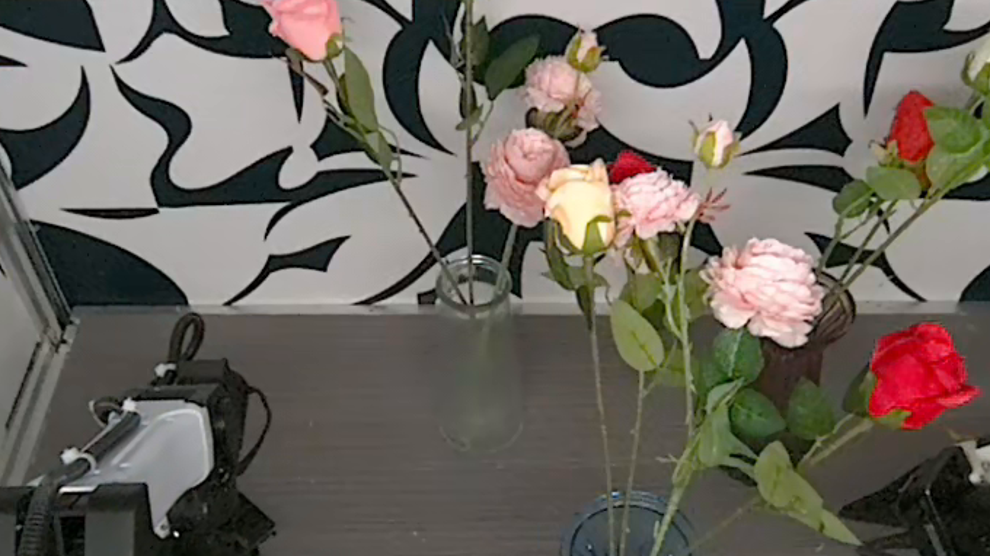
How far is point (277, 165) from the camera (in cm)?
114.4
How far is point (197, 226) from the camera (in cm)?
120.2
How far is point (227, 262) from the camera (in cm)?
124.5
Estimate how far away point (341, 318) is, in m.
1.239
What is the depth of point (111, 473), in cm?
62.1
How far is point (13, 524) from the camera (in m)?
0.574
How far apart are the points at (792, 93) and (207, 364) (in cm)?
62.5
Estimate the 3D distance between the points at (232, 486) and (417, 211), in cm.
28.6
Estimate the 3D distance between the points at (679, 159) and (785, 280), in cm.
48.7
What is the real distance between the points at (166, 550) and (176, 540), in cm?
3.3
